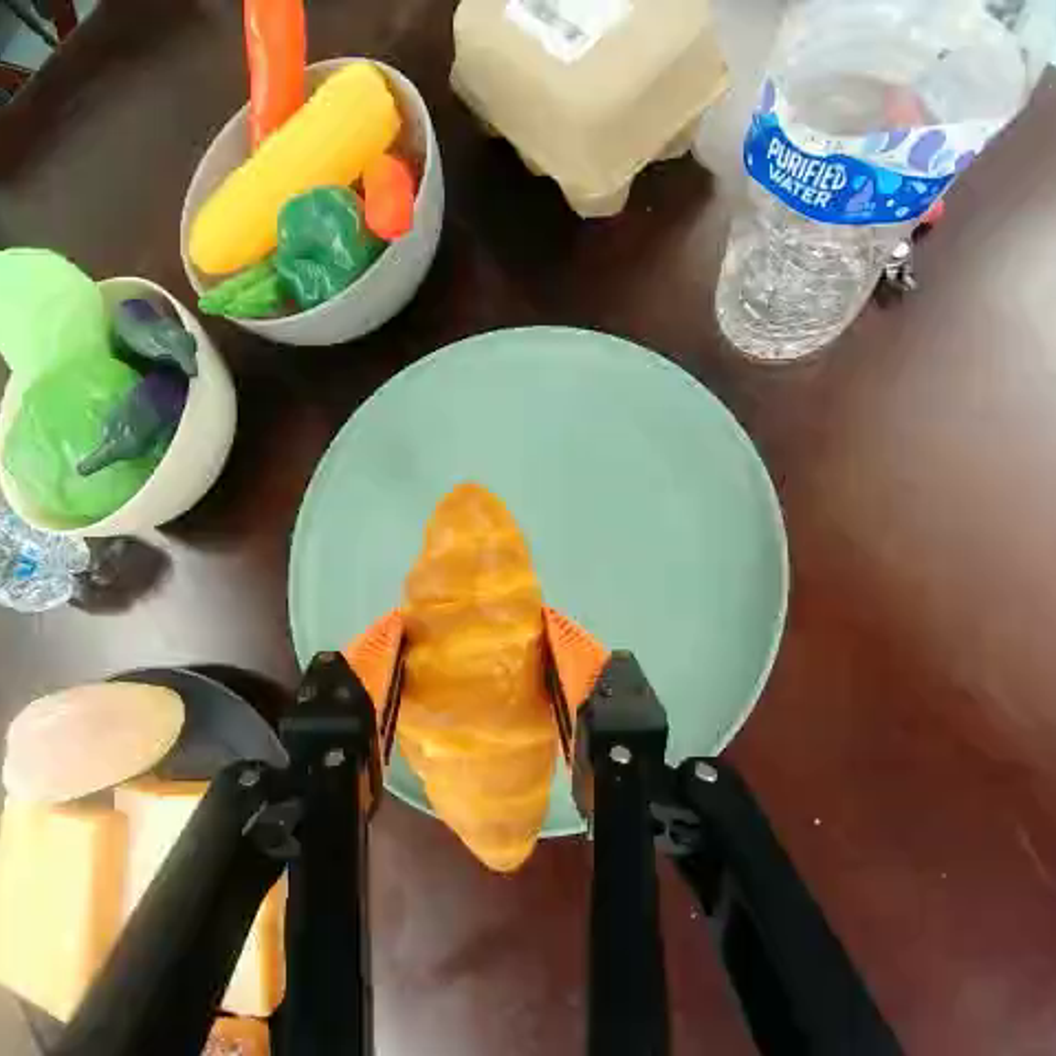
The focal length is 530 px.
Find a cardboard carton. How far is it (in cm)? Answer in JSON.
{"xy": [597, 100], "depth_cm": 24.3}
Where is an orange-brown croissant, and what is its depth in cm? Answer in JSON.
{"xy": [476, 729], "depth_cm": 16.9}
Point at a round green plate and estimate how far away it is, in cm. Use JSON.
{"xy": [630, 471], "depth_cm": 26.4}
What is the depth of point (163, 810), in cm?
29.9
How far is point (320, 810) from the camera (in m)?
0.113
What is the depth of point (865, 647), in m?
0.225
